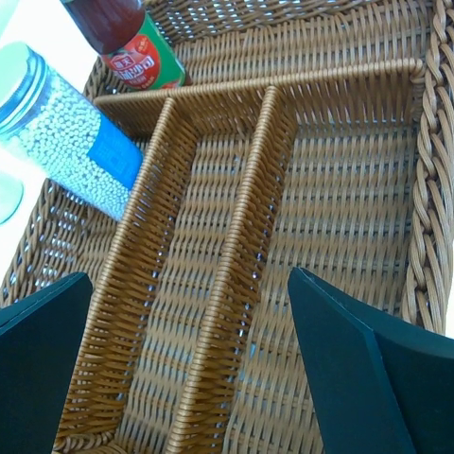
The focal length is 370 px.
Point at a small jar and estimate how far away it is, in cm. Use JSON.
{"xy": [20, 104], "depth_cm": 20.1}
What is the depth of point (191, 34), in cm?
36.9
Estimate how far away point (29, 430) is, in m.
0.097
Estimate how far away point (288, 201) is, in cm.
26.2
